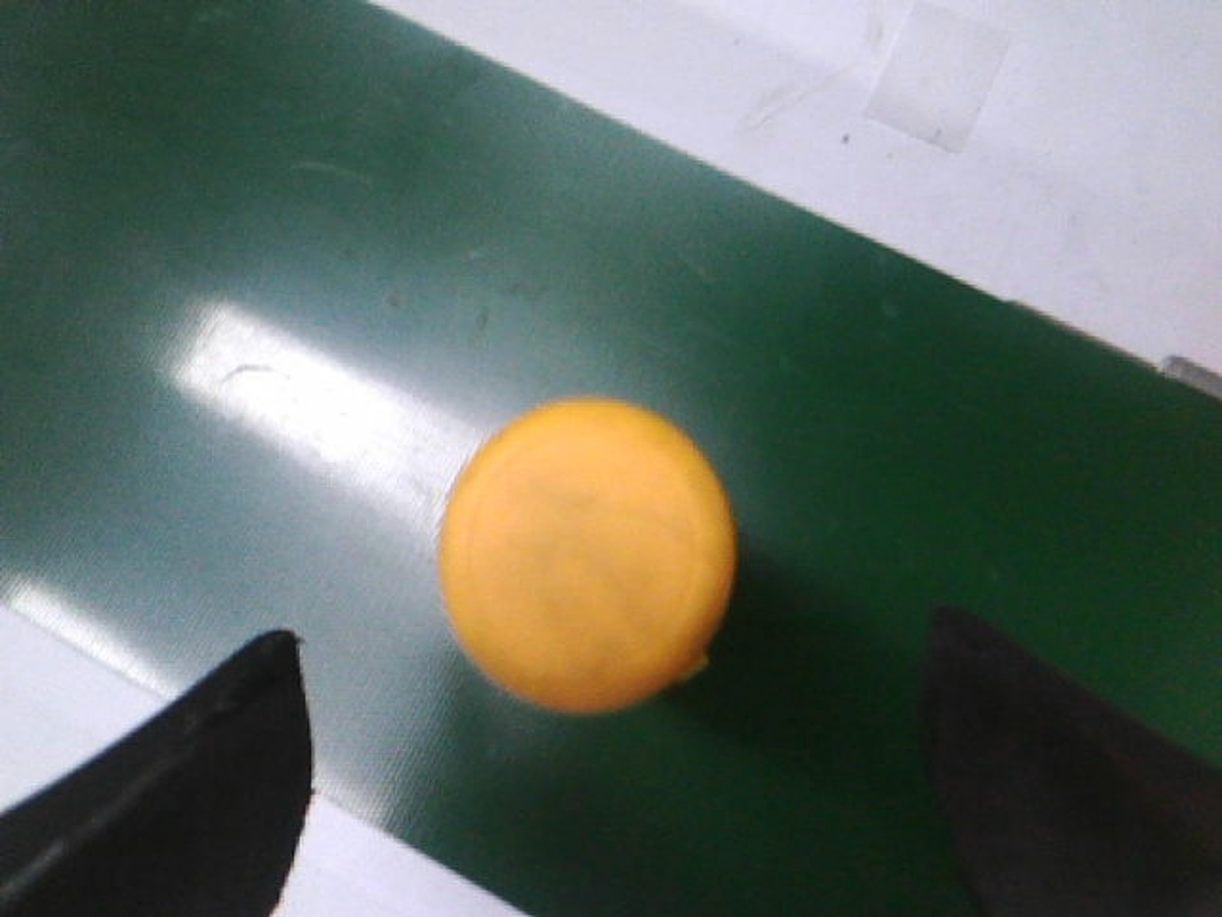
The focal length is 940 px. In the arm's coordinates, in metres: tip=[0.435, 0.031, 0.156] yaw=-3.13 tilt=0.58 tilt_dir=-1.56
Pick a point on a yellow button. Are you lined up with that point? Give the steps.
Yellow button: at (587, 530)
Where the gripper would land: (629, 695)
Gap right in the image ≈ -0.005 m
Gap up in the image ≈ 0.019 m
Image right, in the arm's axes = (cos(yaw), sin(yaw)) = (cos(-3.13), sin(-3.13)) = (-1.000, -0.012)
Image up, in the arm's axes = (-sin(yaw), cos(yaw)) = (0.012, -1.000)
Move = gap right × image right + gap up × image up = -0.005 × (-1.000, -0.012) + 0.019 × (0.012, -1.000) = (0.005, -0.019) m
New position = tip + move = (0.435, 0.031) + (0.005, -0.019) = (0.440, 0.012) m
Distance to move = √(0.005² + (-0.019)²) = 0.01965 m
Lined up (within 0.02 m)? 0.01965 < 0.02, so yes
